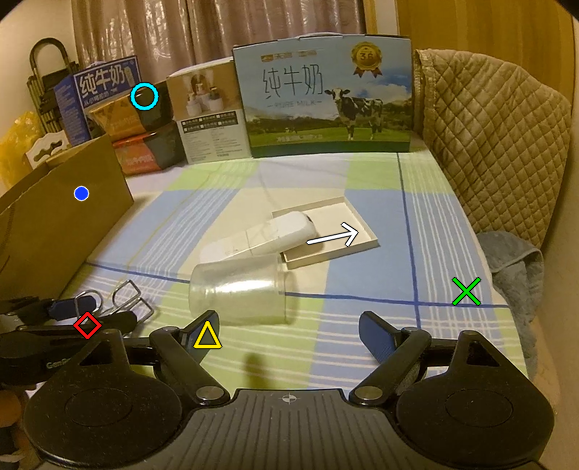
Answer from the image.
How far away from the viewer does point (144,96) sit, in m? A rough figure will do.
In this image, the depth of point (144,96) is roughly 0.37 meters.
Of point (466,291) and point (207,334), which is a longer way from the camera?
Out of point (466,291) and point (207,334), the one further from the camera is point (466,291).
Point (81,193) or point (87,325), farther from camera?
Between point (87,325) and point (81,193), the one that lies farther from the camera is point (81,193).
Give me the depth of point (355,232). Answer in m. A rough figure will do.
In camera coordinates, point (355,232) has a depth of 0.27 meters.
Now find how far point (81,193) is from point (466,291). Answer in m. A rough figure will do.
Measured point to point, point (466,291) and point (81,193) are 0.45 meters apart.
